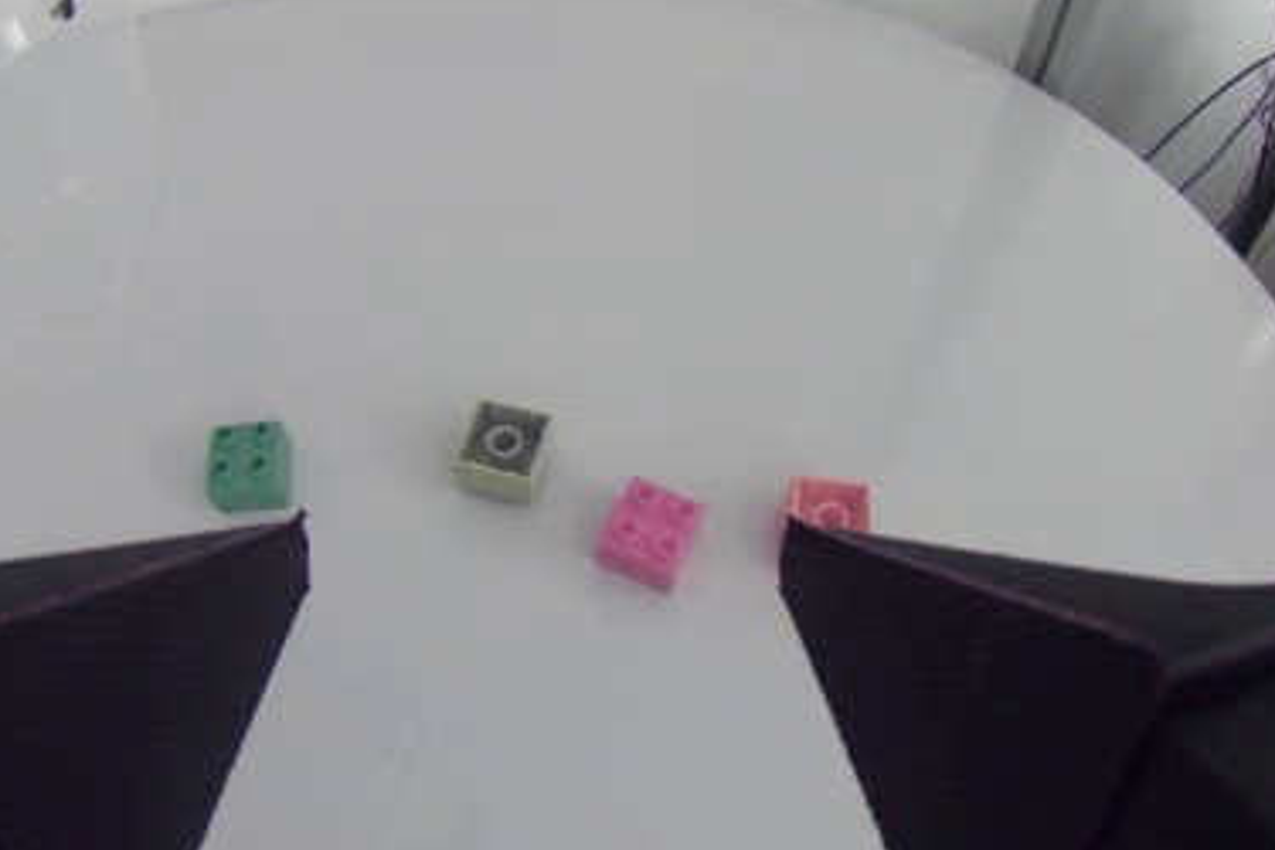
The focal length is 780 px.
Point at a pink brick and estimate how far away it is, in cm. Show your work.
Pixel: (657, 518)
Opposite edges: (629, 573), (670, 491)
Size in the image = sqrt((670 - 629)^2 + (573 - 491)^2) = 92 px
Real size ≈ 3.4 cm
Distance = focal length * real size / size in the image = 780 * 3.4 / 92 = 28.8 cm
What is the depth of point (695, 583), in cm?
27.9
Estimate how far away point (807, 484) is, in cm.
28.3
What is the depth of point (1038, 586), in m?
0.06
